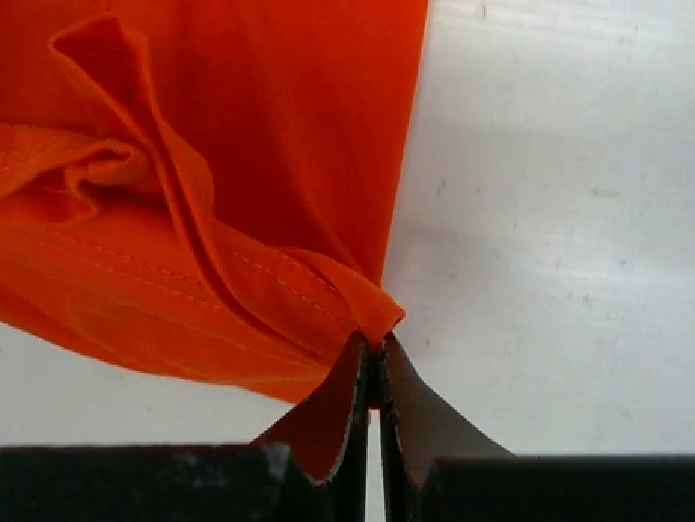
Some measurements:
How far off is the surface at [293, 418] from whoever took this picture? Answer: roughly 9.3 centimeters
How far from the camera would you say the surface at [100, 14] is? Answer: roughly 22.4 centimeters
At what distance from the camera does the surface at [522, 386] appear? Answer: roughly 25.4 centimeters
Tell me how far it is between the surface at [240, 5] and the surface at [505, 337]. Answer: roughly 16.6 centimeters
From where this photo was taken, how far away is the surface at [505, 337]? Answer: roughly 24.7 centimeters
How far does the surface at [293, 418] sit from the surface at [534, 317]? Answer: roughly 17.3 centimeters
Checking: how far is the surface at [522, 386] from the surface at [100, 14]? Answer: roughly 22.4 centimeters
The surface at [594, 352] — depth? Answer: roughly 24.4 centimeters
